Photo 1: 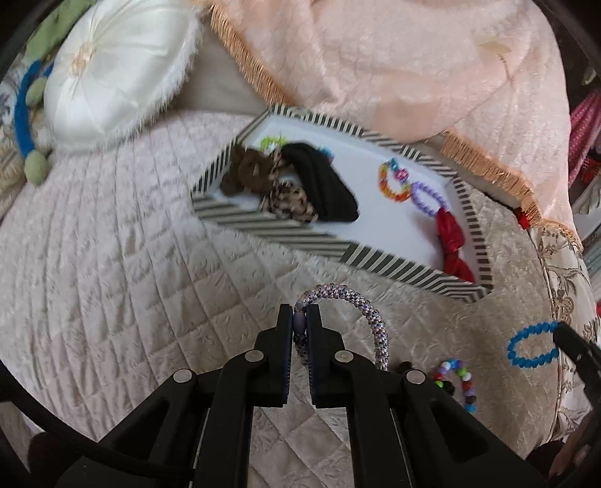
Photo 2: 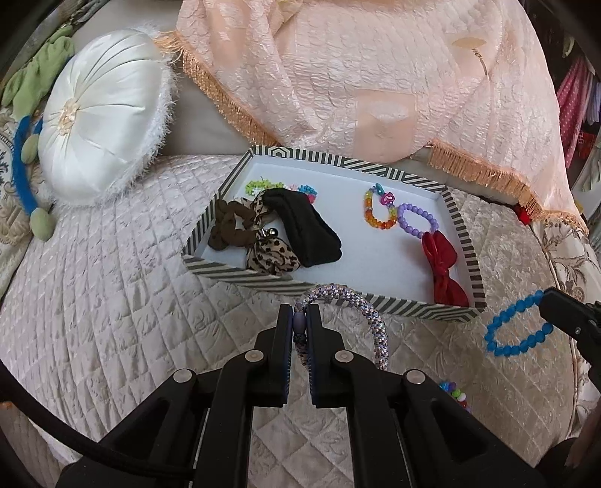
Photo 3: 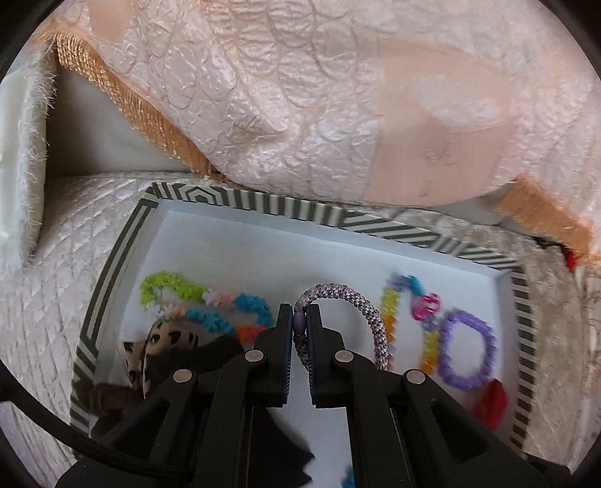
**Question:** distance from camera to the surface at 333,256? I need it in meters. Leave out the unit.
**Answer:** 0.164

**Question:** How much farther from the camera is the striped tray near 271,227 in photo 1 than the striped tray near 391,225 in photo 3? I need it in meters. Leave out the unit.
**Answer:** 0.048

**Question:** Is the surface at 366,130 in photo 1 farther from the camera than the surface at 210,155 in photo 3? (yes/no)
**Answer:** yes

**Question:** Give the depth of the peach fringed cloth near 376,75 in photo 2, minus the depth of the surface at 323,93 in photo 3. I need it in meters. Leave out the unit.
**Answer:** 0.145

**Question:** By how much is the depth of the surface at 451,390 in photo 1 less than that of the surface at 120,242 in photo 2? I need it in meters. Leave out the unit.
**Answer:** 0.105

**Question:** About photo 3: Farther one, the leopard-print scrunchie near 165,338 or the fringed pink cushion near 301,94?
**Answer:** fringed pink cushion

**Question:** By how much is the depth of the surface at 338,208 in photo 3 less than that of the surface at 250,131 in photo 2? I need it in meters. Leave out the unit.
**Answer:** 0.233

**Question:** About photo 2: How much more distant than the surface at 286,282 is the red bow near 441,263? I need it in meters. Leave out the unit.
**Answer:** 0.034

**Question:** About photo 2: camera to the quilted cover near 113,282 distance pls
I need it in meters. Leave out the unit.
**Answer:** 0.216

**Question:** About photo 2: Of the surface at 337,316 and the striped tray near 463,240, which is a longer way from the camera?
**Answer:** striped tray near 463,240

